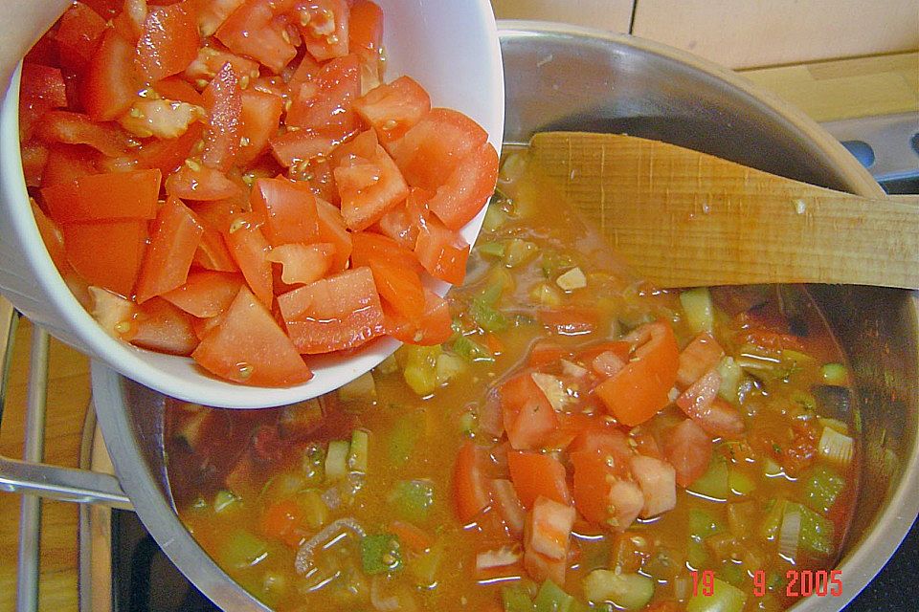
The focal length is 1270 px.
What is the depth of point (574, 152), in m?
0.483
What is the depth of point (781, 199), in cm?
43.0
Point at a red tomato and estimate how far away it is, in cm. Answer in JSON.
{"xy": [251, 347], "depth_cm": 33.9}
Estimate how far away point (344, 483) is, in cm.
41.6
